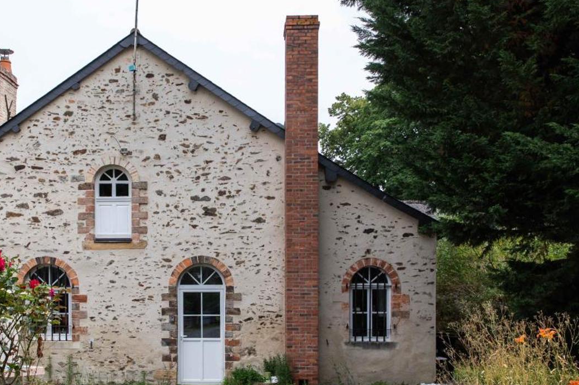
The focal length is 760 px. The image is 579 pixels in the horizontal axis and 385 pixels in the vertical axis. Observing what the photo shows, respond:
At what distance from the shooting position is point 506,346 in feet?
23.3

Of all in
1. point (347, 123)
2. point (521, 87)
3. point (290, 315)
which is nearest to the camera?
point (521, 87)

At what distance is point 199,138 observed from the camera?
44.1 feet

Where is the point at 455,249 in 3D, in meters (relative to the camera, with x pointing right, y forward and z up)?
(3.66, 17.60, -1.29)

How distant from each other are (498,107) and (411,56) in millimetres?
1455

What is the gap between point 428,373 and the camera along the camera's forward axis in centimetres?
1358

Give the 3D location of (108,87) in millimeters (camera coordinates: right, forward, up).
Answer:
(-3212, 13374, 1869)

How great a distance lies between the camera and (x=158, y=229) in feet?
43.5

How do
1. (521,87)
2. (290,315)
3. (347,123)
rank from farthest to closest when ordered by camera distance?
(347,123), (290,315), (521,87)

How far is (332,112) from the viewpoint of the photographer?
102 feet

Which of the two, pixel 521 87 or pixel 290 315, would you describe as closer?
pixel 521 87

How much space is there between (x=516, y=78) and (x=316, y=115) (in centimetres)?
402

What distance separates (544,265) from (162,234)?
6154 mm

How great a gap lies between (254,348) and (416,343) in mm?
2822

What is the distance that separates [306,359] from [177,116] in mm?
4766

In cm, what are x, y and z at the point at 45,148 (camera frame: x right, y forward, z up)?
(-434, 1322, 79)

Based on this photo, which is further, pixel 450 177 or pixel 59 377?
pixel 59 377

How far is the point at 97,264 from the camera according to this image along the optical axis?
43.1 feet

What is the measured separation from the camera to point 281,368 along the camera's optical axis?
1285 cm

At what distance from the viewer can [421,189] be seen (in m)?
12.0

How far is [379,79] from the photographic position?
1332 centimetres

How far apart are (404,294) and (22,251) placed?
673 cm

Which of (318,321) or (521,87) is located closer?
(521,87)
